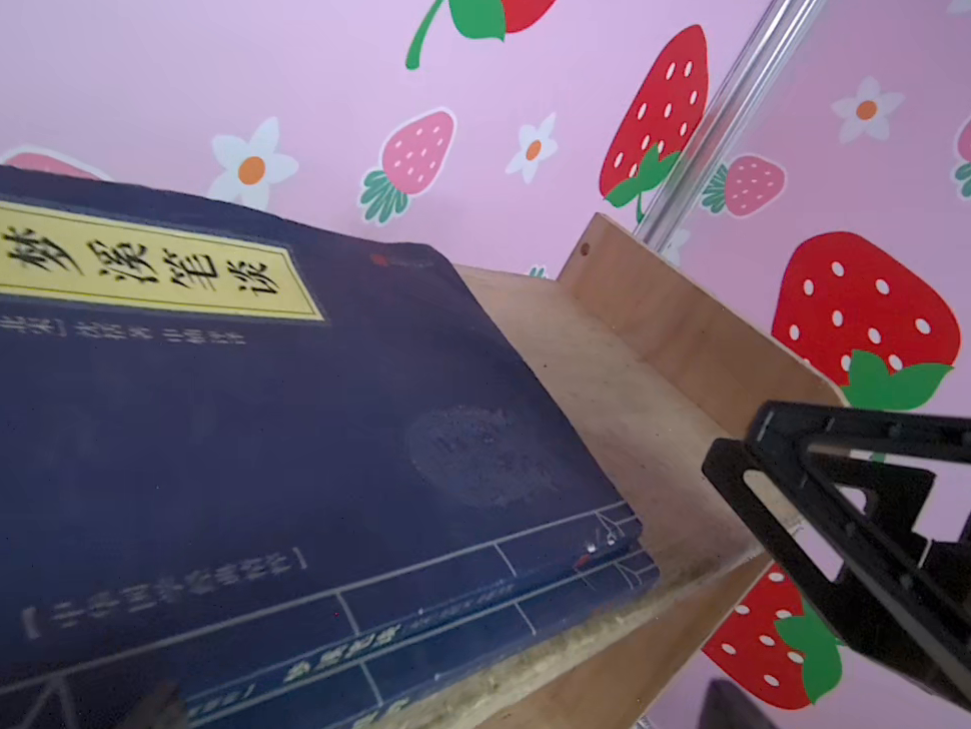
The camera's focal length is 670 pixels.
> Suppose you stand behind the camera facing the same way. Which shoulder, right or left, is the navy book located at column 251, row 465 closer to?
left
> Is the navy book closer to the image's right edge than to its left edge?
no
